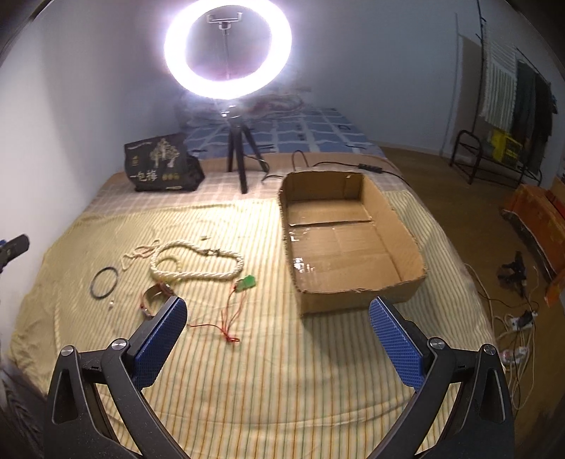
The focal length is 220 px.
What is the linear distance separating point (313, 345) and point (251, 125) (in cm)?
104.1

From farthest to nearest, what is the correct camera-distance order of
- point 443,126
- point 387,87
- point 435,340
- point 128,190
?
point 443,126, point 387,87, point 128,190, point 435,340

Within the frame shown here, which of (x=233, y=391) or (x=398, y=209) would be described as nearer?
(x=233, y=391)

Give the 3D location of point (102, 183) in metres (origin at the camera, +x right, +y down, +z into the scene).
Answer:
(-0.634, -0.184, 0.578)

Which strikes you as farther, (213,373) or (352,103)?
(352,103)

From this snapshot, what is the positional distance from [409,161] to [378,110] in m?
0.48

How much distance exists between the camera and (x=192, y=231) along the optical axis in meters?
0.39

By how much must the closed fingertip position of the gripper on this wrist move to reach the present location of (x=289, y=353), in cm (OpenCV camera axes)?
(1.2, 10.0, 9.5)

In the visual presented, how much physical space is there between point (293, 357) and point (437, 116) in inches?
85.45

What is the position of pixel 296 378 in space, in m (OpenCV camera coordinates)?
(0.020, 0.157, 0.201)

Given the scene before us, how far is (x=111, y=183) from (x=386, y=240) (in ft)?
2.76

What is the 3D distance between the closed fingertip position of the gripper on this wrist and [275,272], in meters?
0.18

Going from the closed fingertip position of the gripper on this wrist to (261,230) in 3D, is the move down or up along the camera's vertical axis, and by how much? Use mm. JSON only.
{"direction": "up", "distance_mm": 45}

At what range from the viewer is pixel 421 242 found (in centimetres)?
33.2

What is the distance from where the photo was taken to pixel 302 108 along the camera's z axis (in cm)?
108.0

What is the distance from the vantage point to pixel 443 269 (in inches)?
11.24

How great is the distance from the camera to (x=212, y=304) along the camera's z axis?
276 millimetres

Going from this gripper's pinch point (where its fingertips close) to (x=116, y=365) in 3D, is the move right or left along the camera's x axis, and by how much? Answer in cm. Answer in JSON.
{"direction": "left", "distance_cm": 5.6}

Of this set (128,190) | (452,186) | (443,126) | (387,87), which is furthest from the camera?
(443,126)

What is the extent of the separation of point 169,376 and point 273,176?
1.573ft

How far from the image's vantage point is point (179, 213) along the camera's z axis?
43.7cm

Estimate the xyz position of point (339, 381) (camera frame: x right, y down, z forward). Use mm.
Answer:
(67, 162, 192)

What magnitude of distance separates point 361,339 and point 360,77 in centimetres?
176.6

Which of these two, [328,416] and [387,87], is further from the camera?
[387,87]

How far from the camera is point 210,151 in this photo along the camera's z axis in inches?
28.59

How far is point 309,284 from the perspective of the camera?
0.937 feet

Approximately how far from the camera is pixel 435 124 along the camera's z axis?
1398 millimetres
